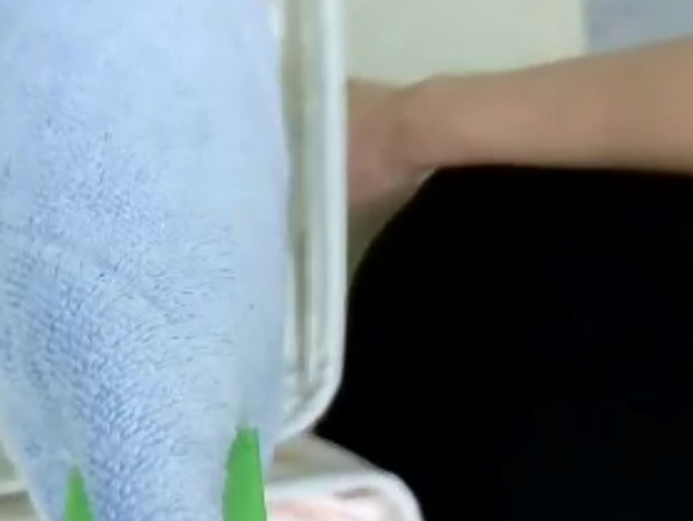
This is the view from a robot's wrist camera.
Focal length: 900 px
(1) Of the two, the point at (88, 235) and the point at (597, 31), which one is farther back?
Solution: The point at (597, 31)
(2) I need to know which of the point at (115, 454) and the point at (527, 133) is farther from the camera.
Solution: The point at (527, 133)
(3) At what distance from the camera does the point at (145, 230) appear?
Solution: Roughly 146mm
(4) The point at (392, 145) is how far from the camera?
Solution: Roughly 515mm
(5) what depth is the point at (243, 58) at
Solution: Roughly 166mm
